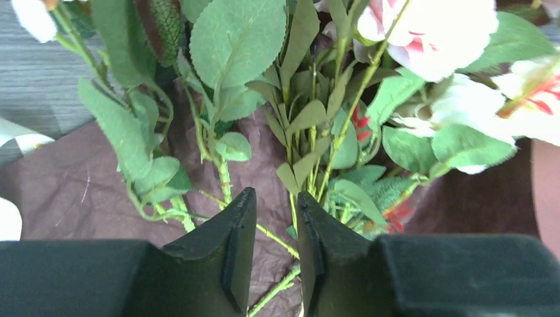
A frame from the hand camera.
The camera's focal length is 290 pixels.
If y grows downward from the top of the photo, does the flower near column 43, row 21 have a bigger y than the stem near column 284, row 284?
no
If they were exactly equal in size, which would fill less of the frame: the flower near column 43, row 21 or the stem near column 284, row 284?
the stem
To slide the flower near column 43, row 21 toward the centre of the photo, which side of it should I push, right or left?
left
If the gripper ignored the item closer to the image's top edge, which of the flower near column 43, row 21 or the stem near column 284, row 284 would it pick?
the stem
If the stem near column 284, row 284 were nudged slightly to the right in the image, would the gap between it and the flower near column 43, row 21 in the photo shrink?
no
